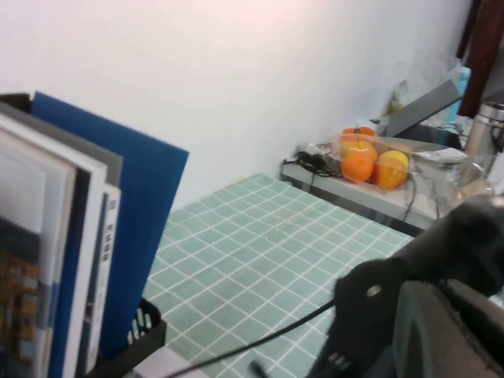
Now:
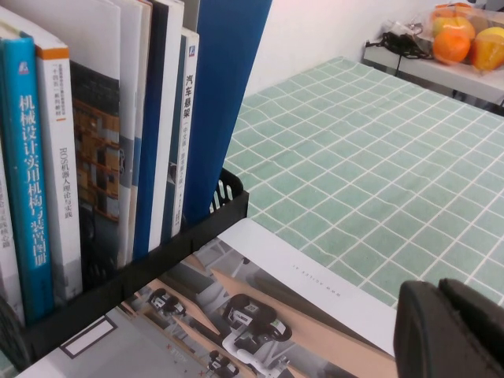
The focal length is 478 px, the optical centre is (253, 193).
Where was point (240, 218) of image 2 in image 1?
[157, 347]
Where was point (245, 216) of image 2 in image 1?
[162, 344]
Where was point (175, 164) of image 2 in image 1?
[92, 303]
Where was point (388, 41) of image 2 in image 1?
[303, 159]
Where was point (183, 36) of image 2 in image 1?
[104, 193]
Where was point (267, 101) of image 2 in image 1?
[191, 216]
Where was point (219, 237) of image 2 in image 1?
[135, 369]
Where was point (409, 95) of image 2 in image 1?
[321, 212]
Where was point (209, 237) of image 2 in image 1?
[125, 370]
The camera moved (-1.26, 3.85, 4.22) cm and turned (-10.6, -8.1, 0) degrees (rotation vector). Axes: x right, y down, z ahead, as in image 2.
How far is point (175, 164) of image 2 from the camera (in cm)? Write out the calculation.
In image 1: (92, 303)
Lens distortion: small
Corrected for the turn = (92, 303) rotated by (10.6, 8.1, 0) degrees = (167, 210)
Shift in y = 210 - 164 = 46 px
Pixels from centre = 210 - 193 = 17 px
Depth = (focal length * move down - pixels from centre * move ahead) / shift = (478 * 3.85 - 17 * 4.22) / 46 = (1840.3 - 71.74) / 46 = 1768.56 / 46 = 38.4 cm
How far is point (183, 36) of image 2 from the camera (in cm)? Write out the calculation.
In image 1: (104, 193)
Lens distortion: small
Corrected for the turn = (104, 193) rotated by (10.6, 8.1, 0) degrees = (174, 105)
Shift in y = 105 - 36 = 69 px
Pixels from centre = 105 - 193 = -88 px
Depth = (focal length * move down - pixels from centre * move ahead) / shift = (478 * 3.85 - (-88) * 4.22) / 69 = (1840.3 - (-371.36)) / 69 = 2211.66 / 69 = 32.1 cm
